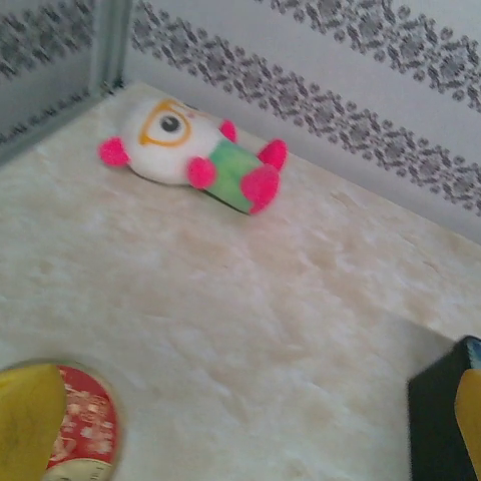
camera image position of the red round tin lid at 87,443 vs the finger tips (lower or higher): lower
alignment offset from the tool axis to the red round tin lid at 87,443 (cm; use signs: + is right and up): [-10.2, -13.6]
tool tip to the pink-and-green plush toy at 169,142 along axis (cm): 34.9
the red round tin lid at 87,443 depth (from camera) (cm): 23.1
